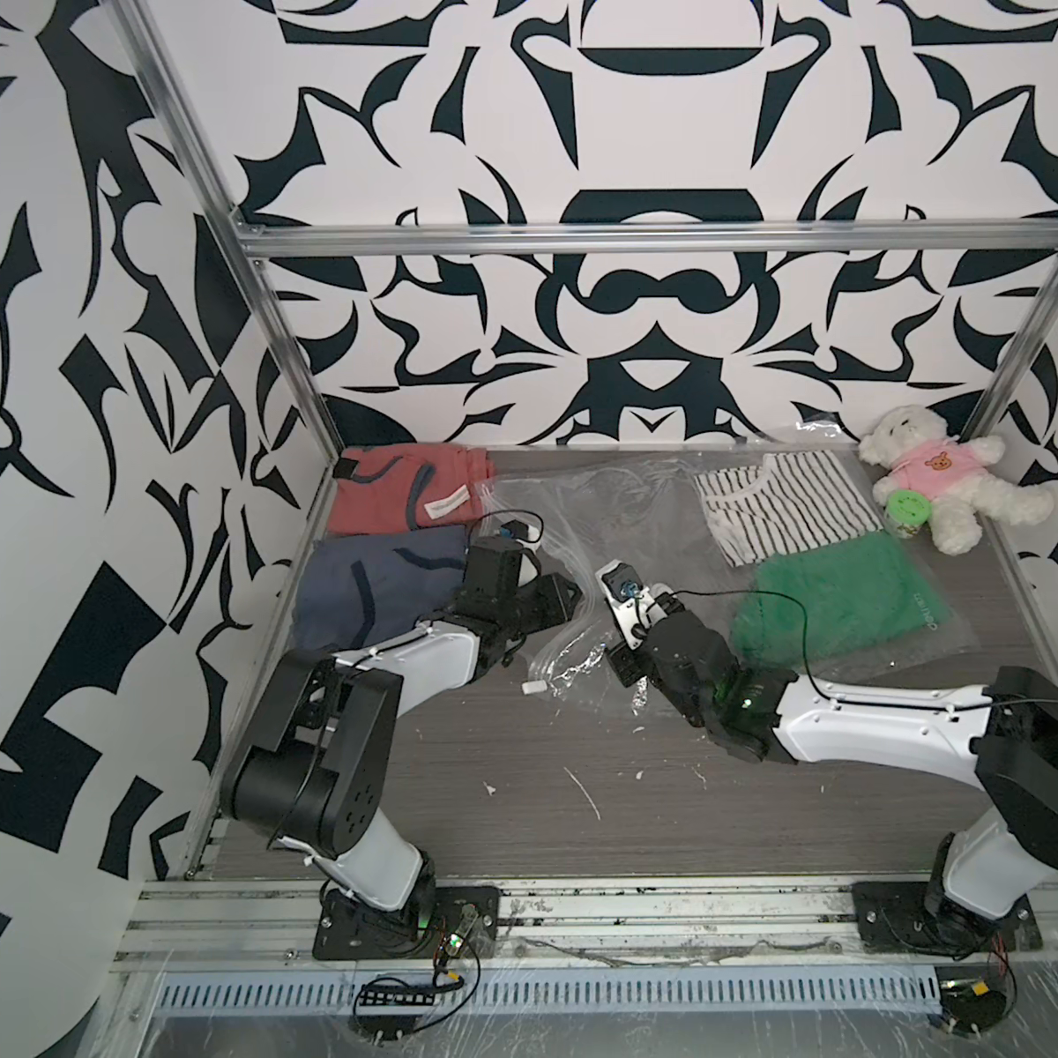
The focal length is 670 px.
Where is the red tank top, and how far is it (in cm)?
(389, 488), 113.0 cm
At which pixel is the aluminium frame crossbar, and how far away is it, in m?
(1055, 232), 0.936 m
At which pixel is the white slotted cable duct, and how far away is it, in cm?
(820, 987), 71.9 cm
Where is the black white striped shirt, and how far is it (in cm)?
(782, 503), 112.8 cm
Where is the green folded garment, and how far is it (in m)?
(867, 594), 1.007 m
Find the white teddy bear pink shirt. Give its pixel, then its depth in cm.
(920, 454), 111.7 cm
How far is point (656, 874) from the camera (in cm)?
79.2
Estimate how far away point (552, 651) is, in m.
0.798
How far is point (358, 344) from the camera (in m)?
1.087
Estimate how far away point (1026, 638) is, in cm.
99.6
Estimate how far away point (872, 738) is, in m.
0.530
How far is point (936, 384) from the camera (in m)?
1.156
